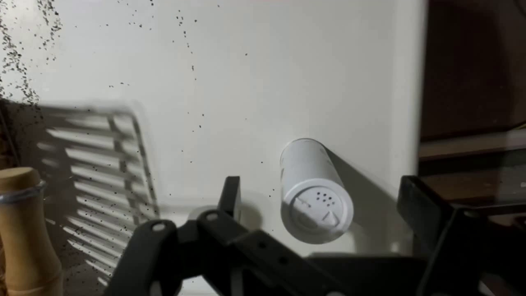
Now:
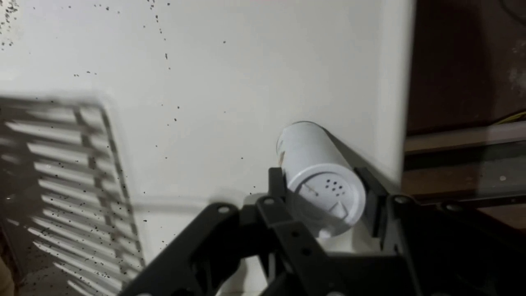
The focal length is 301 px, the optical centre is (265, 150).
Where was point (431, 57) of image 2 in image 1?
[446, 62]
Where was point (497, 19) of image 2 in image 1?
[514, 23]
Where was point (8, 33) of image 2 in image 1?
[52, 49]
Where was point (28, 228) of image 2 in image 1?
[64, 227]
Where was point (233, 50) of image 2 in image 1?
[254, 61]
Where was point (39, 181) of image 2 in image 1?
[75, 183]
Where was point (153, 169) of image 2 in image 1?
[178, 173]
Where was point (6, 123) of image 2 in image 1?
[47, 130]
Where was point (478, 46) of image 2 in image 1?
[495, 51]
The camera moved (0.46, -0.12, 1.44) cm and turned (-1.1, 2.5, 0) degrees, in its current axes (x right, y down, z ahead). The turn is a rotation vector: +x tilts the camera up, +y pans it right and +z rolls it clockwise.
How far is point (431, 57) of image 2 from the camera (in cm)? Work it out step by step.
In image 1: (446, 62)
Lens distortion: small
Corrected for the turn = (446, 62) rotated by (1.1, -2.5, 0) degrees = (430, 58)
Shift in x = 430 - 431 = -1 px, too small to triangulate
Estimated depth: about 111.7 cm
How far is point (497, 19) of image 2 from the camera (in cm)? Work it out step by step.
In image 1: (514, 23)
Lens distortion: small
Corrected for the turn = (514, 23) rotated by (1.1, -2.5, 0) degrees = (495, 21)
Shift in x = 495 - 497 = -2 px, too small to triangulate
Estimated depth: about 106.6 cm
